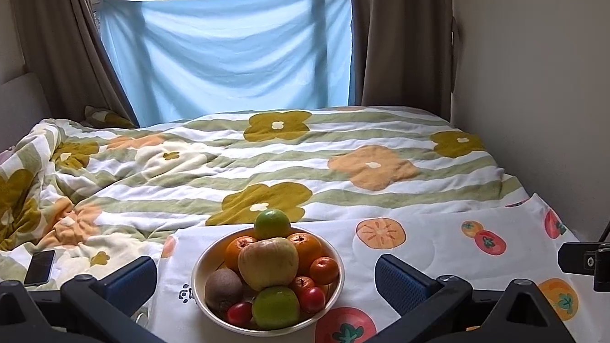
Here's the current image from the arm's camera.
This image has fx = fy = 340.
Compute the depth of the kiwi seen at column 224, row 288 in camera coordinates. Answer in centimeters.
Close to 40.4 cm.
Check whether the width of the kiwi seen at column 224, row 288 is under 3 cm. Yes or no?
no
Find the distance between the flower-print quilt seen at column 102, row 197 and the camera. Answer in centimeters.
About 105.0 cm from the camera.
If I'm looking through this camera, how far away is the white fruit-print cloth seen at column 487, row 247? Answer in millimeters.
Roughly 465 mm.
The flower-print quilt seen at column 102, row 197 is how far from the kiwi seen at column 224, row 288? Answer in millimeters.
About 818 mm, straight-line.
